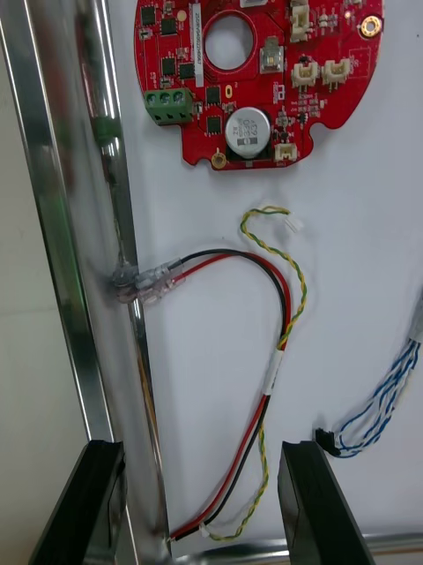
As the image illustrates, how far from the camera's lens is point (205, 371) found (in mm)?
168

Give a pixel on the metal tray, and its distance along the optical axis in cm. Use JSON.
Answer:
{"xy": [79, 265], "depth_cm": 12.8}

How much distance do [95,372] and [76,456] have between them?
0.077 m

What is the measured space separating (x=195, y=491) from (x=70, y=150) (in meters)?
0.175

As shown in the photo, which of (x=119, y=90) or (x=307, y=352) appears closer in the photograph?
(x=119, y=90)

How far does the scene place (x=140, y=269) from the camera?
0.514 ft

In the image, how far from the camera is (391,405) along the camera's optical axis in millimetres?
174

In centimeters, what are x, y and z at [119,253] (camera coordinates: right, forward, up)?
(-3.7, 15.0, 1.2)

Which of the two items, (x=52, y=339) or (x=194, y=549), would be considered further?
(x=194, y=549)

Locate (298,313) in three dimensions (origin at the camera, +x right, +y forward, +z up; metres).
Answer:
(0.044, 0.162, -0.015)

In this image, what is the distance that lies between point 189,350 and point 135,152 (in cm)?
9.2

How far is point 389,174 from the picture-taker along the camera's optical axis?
148 millimetres

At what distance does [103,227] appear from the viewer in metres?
0.143

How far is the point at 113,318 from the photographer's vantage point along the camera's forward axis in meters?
0.148

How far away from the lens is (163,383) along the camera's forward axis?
0.557ft

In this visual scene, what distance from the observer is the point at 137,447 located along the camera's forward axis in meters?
0.164

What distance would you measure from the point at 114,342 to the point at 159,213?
0.058 meters

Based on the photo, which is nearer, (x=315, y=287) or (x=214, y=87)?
(x=214, y=87)
